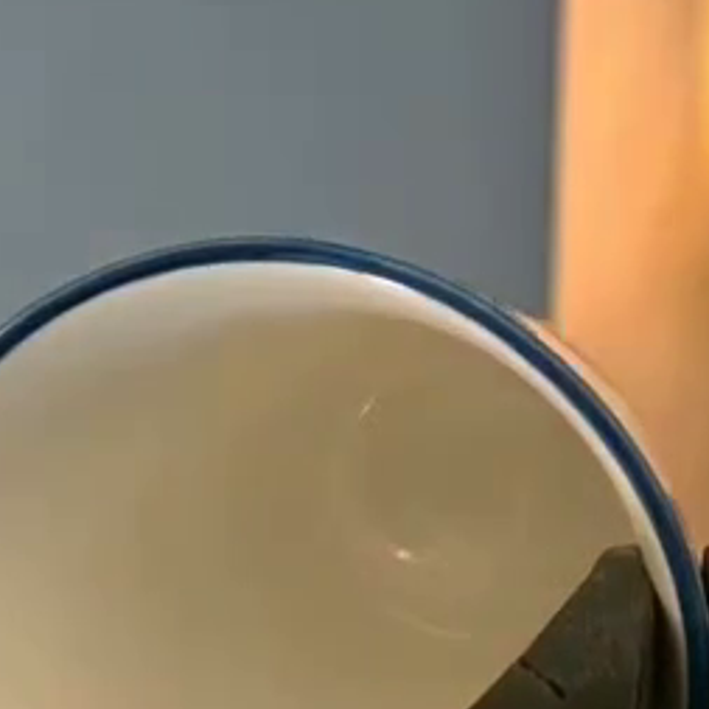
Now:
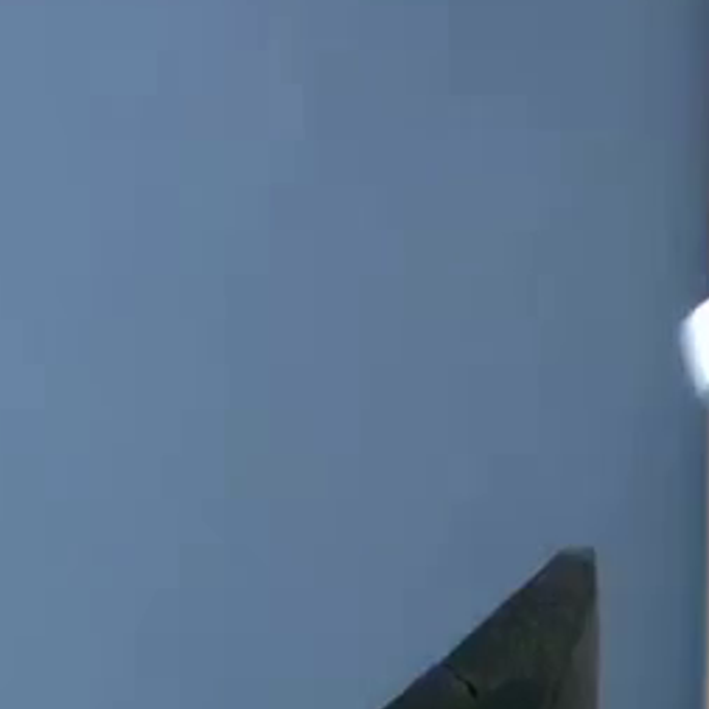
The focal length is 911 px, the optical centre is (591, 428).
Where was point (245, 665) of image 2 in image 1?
out of view
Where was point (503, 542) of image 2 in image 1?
hidden
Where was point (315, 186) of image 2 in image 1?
[51, 219]
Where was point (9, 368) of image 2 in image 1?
out of view
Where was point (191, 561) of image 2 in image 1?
out of view
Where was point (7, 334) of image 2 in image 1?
out of view
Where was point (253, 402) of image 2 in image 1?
out of view
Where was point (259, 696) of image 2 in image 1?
out of view
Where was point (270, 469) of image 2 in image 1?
out of view
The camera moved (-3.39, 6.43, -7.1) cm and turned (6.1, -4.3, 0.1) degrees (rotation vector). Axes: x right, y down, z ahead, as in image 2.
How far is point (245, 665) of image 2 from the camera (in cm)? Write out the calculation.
Same point in image 1: out of view, so can't triangulate
Depth ≈ 32.9 cm
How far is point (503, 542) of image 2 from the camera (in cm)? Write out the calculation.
Same point in image 1: hidden, so can't triangulate
Depth ≈ 33.5 cm
